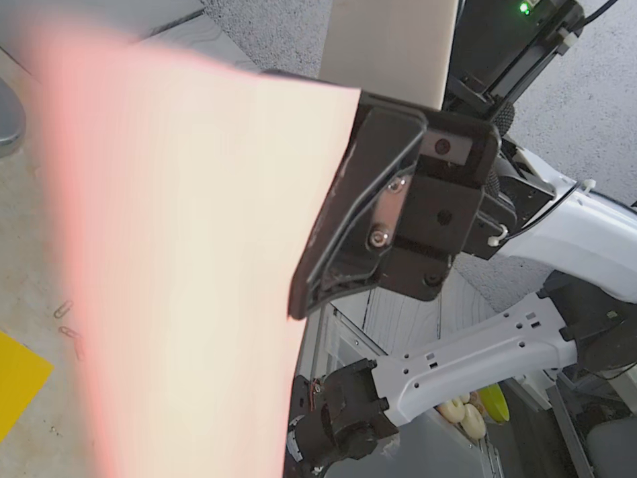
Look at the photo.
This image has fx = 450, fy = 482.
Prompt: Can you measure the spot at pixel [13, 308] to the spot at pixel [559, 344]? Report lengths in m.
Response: about 0.512 m

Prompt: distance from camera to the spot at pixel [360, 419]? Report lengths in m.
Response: about 0.489 m

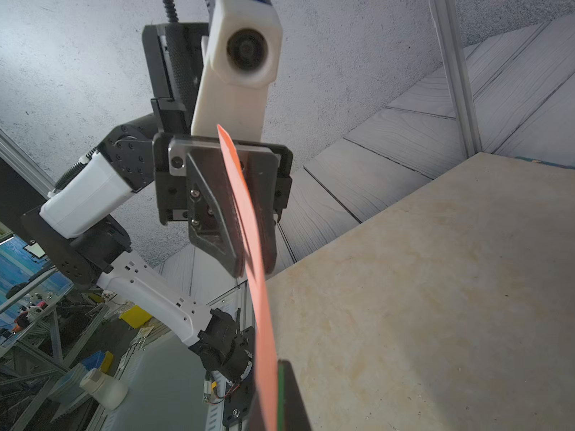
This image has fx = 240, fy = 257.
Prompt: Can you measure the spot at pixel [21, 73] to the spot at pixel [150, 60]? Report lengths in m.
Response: about 0.573 m

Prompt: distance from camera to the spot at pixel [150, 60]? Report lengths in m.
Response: about 0.194 m

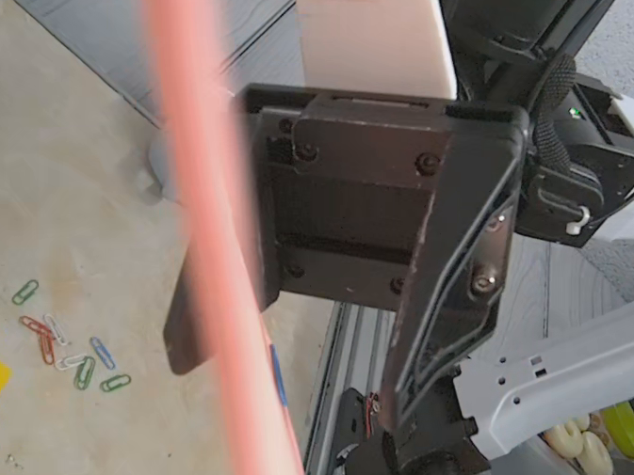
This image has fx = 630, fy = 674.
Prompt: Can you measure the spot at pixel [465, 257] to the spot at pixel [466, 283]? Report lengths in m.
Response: about 0.026 m

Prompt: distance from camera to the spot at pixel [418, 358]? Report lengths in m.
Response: about 0.154 m

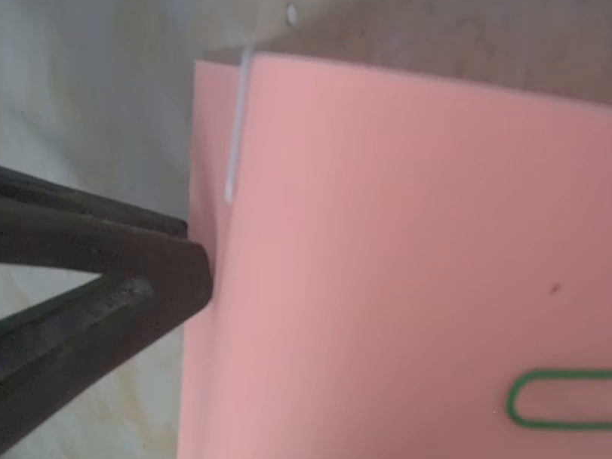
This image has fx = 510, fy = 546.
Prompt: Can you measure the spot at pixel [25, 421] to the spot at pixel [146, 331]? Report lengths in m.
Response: about 0.027 m

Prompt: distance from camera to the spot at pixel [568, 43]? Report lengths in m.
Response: about 0.076 m

